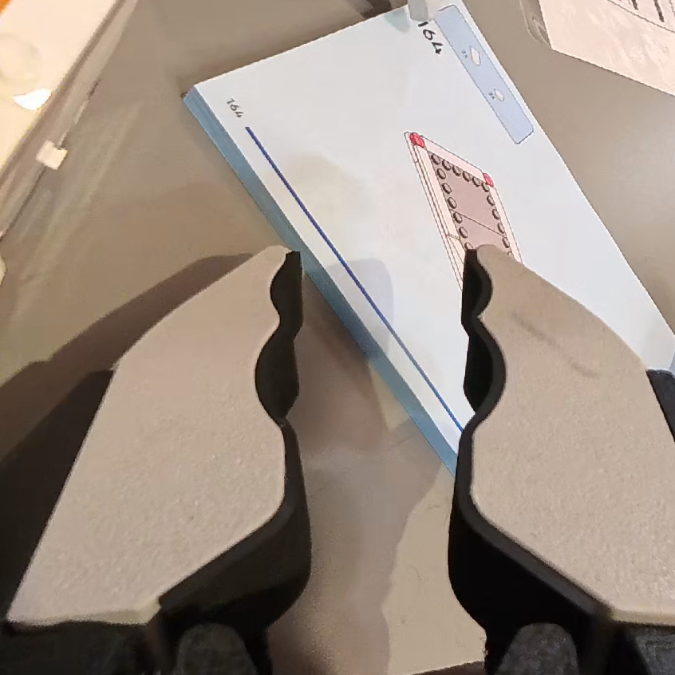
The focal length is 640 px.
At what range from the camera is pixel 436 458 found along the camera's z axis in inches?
6.83

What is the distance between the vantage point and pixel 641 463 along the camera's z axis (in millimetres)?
77

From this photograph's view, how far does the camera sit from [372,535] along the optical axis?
15.7 centimetres

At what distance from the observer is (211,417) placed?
88 mm

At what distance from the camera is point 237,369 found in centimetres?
9.6

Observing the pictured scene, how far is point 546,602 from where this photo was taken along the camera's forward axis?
0.066 metres

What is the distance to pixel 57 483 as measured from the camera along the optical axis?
8.0cm

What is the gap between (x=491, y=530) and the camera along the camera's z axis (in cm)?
7.1
